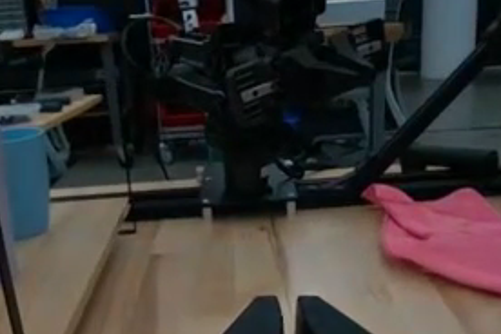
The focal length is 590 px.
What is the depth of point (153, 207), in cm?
76.4
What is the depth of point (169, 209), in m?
0.765
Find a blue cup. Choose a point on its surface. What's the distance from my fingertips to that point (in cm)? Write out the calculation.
Where the fingertips would meet: pixel (298, 332), depth ≈ 11.0 cm
Blue cup: pixel (24, 140), depth ≈ 56.8 cm
Ahead = object depth - fingertip depth = 56.8 - 11.0 = 45.8 cm
Right of the fingertips ≈ -22.3 cm
Down from the fingertips ≈ -10.5 cm
Distance = √(ahead² + right² + down²) = √(45.8² + (-22.3)² + (-10.5)²) = 52.0 cm
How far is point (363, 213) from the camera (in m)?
0.734
